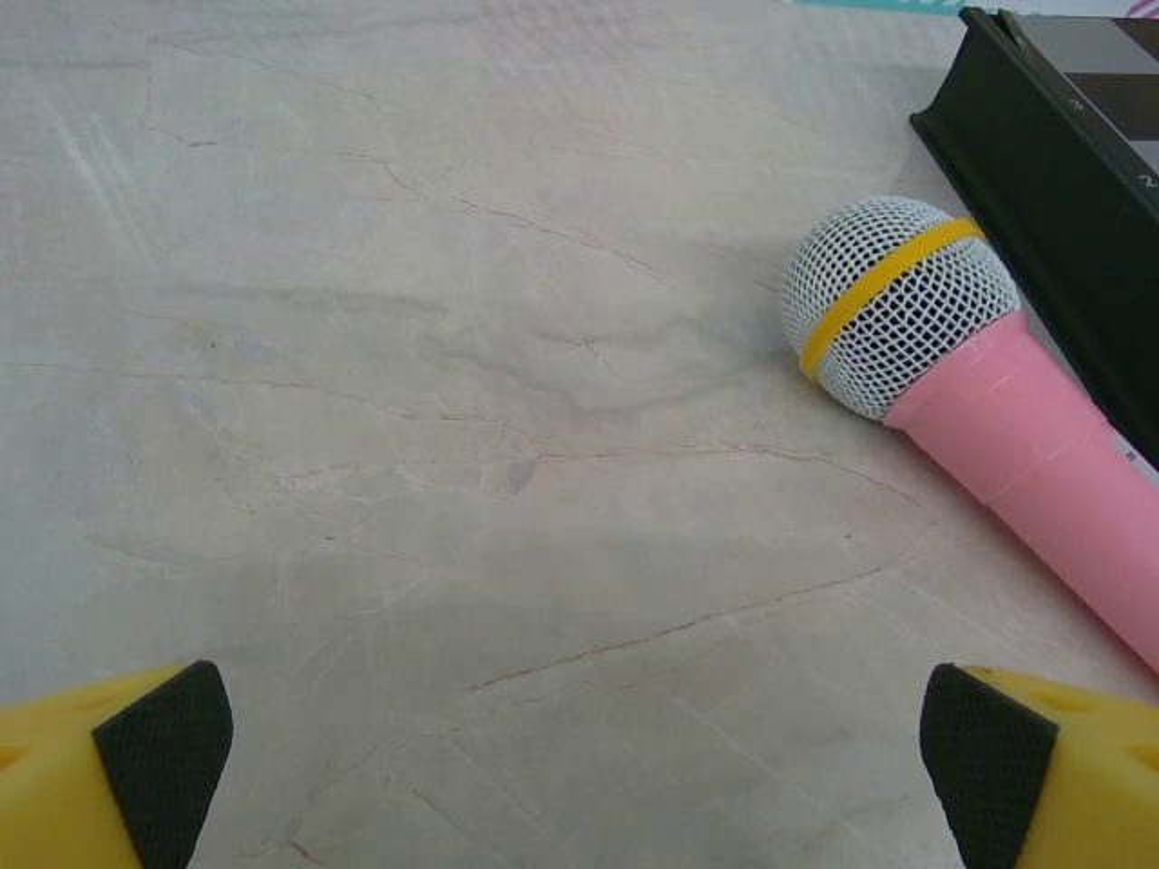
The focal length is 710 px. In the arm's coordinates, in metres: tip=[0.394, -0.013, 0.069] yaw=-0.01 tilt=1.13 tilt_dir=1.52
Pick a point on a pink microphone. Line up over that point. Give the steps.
Pink microphone: at (977, 382)
Where the gripper would land: (552, 795)
Error right in the image ≈ 0.090 m
Error up in the image ≈ 0.075 m
Image right, in the arm's axes = (cos(yaw), sin(yaw)) = (cos(-0.01), sin(-0.01)) = (1.000, -0.010)
Image up, in the arm's axes = (-sin(yaw), cos(yaw)) = (0.010, 1.000)
Move = error right × image right + error up × image up = 0.090 × (1.000, -0.010) + 0.075 × (0.010, 1.000) = (0.091, 0.074) m
Goal = tip + move = (0.394, -0.013) + (0.091, 0.074) = (0.485, 0.061) m
Length of the move = √(0.091² + 0.074²) = 0.117 m
Already lined up (within 0.02 m)? 0.117 ≥ 0.02, so no
